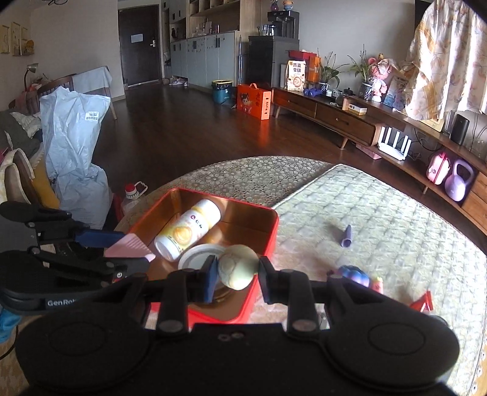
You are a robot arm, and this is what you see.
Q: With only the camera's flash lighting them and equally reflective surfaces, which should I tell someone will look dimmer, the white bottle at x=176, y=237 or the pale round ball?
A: the white bottle
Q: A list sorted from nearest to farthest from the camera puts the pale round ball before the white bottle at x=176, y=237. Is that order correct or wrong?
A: correct
